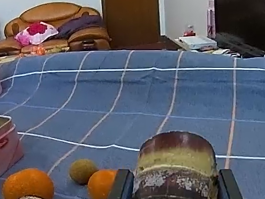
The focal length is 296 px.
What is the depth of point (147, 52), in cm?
49.2
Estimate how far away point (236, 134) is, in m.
0.350
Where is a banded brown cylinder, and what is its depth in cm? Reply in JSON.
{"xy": [174, 179], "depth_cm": 9.8}
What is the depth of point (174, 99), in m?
0.431
